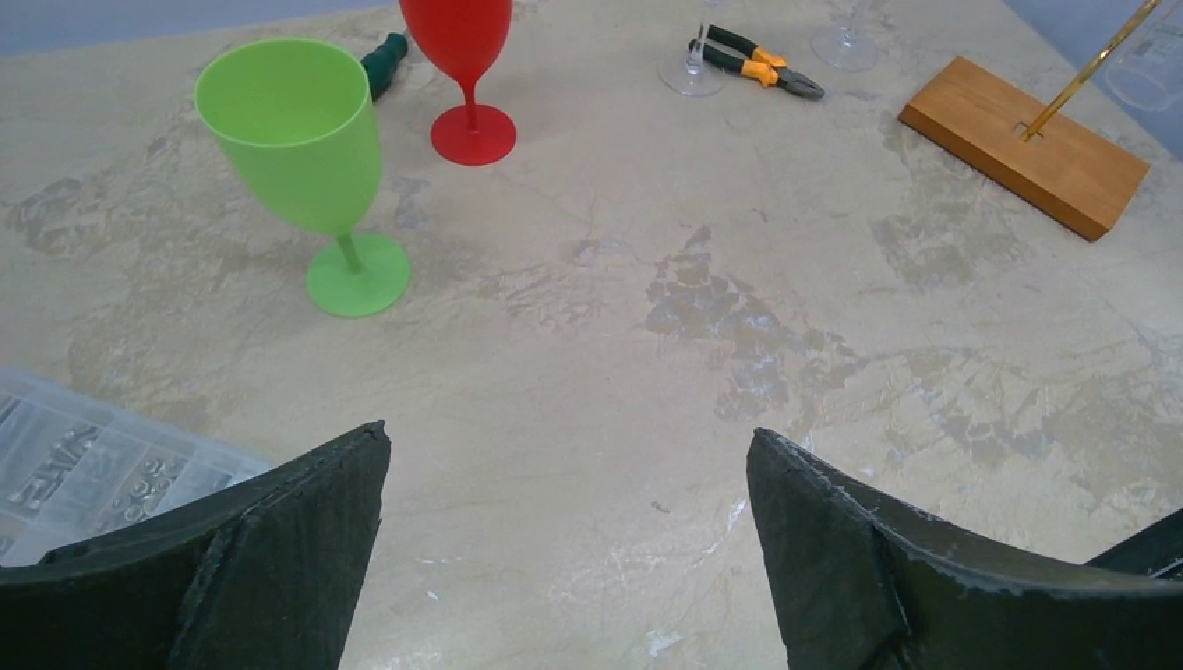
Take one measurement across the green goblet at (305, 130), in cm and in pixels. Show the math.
True size ≈ 18.0 cm
Edges: (252, 43), (402, 291)
Size in pixels = √((402 - 252)² + (291 - 43)²) = 290 px
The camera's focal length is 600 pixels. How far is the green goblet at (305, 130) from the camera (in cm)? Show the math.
Depth = focal length × true size / size in pixels = 600 × 18.0 / 290 = 37.2 cm
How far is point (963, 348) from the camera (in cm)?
47.3
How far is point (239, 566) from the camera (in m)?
0.08
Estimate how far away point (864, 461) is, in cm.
41.7
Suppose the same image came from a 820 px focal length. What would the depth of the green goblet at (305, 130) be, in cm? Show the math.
Depth = focal length × true size / size in pixels = 820 × 18.0 / 290 = 50.9 cm
